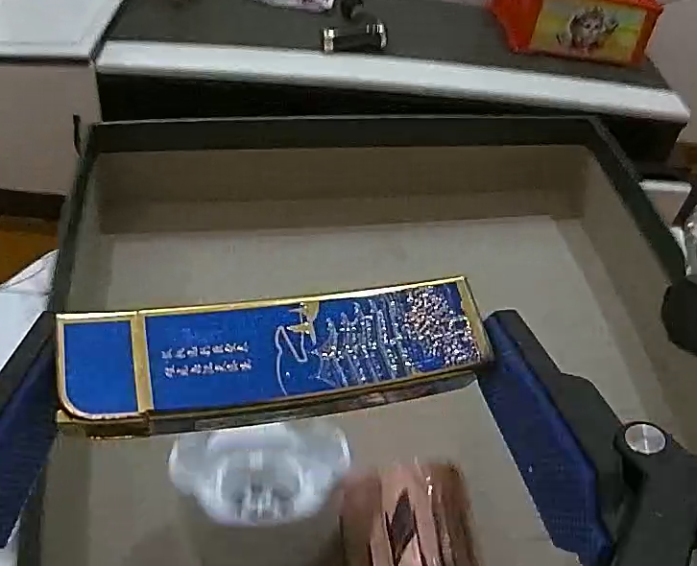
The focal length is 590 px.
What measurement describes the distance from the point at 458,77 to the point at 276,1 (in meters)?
0.415

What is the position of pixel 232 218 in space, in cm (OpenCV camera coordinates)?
(-6.0, -3.3, 30.5)

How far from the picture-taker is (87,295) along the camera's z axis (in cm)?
24.8

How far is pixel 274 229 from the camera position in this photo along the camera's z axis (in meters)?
0.306

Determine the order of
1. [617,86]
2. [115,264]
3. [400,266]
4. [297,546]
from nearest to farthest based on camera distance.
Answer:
[297,546]
[115,264]
[400,266]
[617,86]

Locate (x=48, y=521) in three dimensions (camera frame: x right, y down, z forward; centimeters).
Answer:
(-9.5, 8.5, 16.9)

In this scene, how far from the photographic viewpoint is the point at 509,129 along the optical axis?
312mm

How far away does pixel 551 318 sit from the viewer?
295 mm

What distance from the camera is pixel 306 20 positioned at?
106.9 centimetres

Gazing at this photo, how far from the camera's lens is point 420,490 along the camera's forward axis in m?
0.189

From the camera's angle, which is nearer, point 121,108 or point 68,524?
point 68,524

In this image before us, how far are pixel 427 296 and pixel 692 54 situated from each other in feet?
5.497

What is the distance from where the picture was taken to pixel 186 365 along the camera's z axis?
99 mm

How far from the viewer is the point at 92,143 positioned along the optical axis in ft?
0.844

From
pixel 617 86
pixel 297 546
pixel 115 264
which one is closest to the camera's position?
pixel 297 546

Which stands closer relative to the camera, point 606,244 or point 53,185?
point 606,244

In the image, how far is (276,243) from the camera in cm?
30.1

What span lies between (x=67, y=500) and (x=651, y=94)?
124.3cm

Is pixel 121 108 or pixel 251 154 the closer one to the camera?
pixel 251 154

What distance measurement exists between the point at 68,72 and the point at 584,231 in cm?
90.8

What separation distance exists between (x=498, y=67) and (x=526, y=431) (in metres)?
1.074

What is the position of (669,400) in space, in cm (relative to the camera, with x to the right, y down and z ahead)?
(16.1, 6.6, 26.3)

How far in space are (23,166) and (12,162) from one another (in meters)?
0.028
